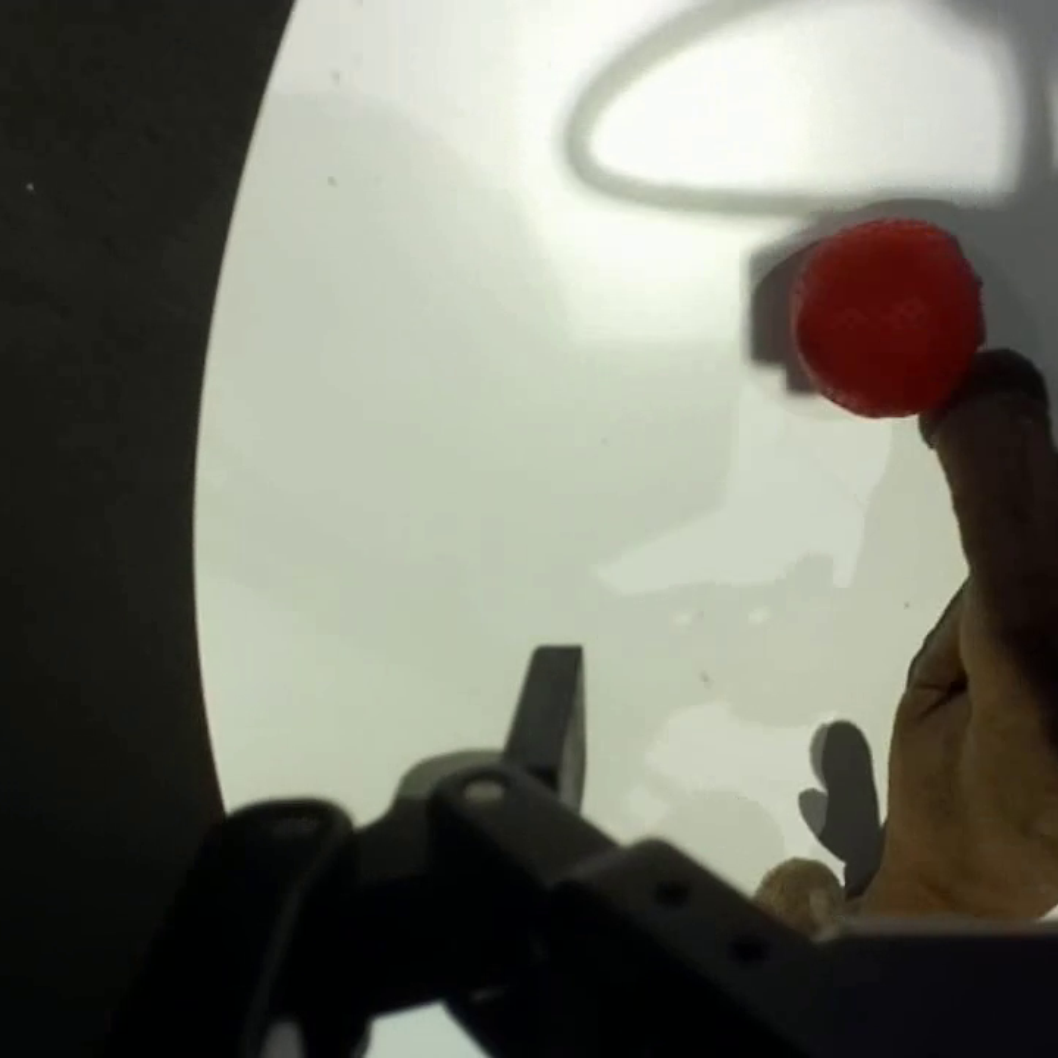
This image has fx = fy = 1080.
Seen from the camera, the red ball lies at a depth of 9 inches.
